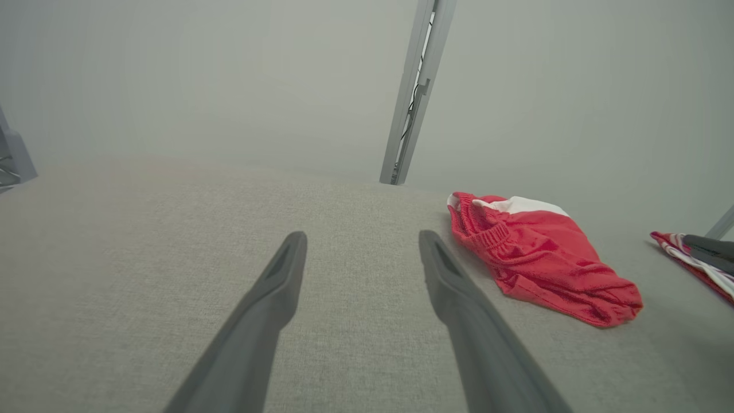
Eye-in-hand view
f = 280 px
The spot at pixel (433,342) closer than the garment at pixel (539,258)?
Yes

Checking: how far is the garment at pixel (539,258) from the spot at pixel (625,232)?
33.4 centimeters

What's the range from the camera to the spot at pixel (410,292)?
24.1 centimeters

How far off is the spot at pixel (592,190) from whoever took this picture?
77.2 centimeters

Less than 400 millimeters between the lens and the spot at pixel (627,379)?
Yes

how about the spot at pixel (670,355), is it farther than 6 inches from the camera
Yes

